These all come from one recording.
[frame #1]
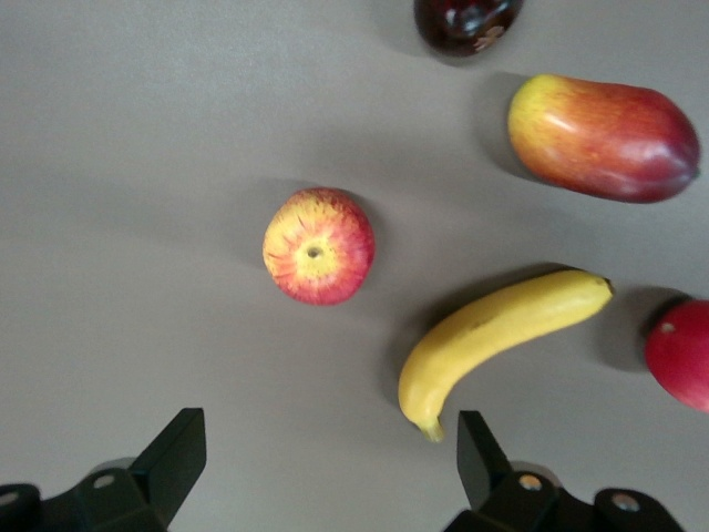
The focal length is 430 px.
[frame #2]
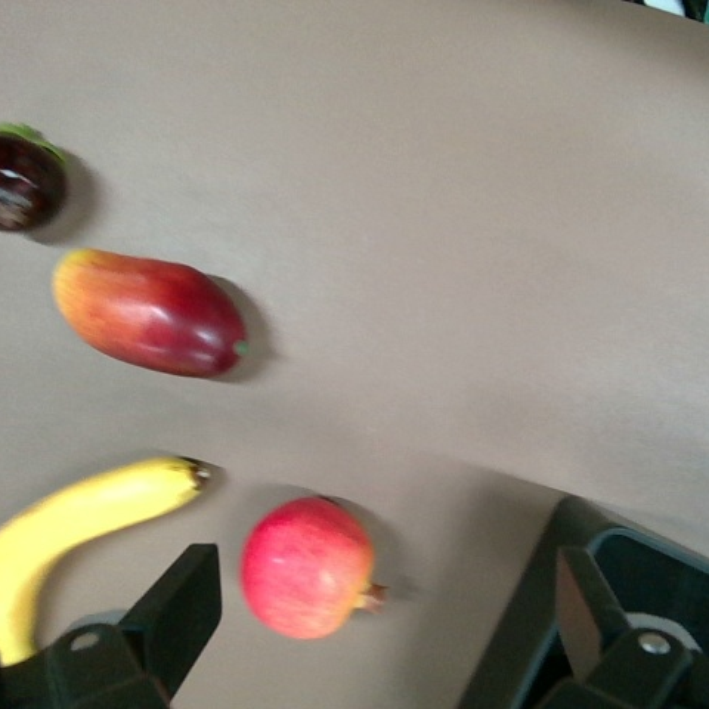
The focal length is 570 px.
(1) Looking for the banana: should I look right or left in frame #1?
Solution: right
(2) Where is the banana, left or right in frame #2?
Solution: left
